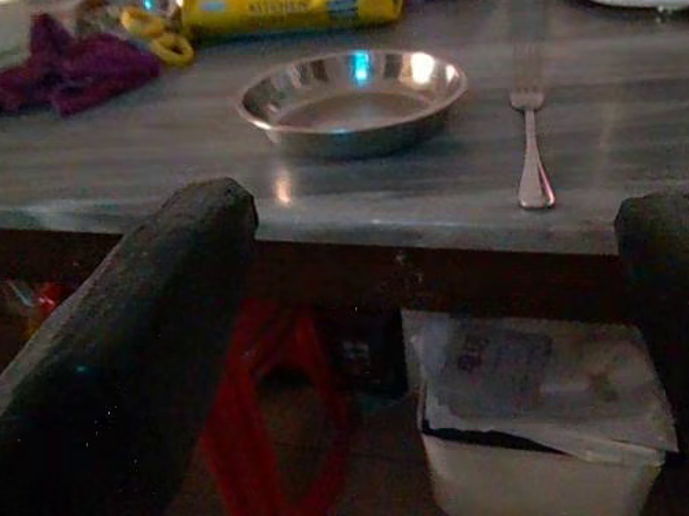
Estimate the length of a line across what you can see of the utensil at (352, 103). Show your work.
True size: about 13.6 cm
Endpoints: (238, 103), (452, 103)
Size in pixels = 452 - 238 = 214 px
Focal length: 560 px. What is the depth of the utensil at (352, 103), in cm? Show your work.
Distance from the camera = focal length * true size / size in pixels = 560 * 13.6 / 214 = 35.6 cm
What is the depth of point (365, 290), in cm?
31.2
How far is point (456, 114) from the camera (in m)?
0.375
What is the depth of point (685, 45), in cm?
46.7
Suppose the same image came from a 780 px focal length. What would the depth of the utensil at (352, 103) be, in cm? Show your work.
Distance from the camera = focal length * true size / size in pixels = 780 * 13.6 / 214 = 49.6 cm
